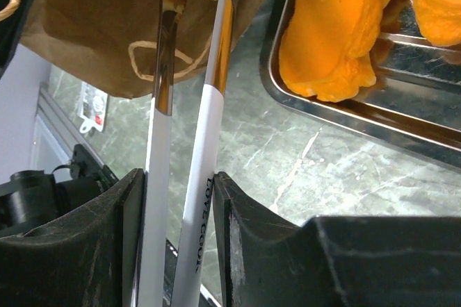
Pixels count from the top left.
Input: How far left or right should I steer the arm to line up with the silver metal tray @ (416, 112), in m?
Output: Right by 0.151 metres
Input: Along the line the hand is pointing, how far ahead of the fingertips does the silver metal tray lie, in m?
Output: Roughly 0.056 metres
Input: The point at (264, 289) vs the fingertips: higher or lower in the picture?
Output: Lower
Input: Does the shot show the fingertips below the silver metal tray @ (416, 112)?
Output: Yes
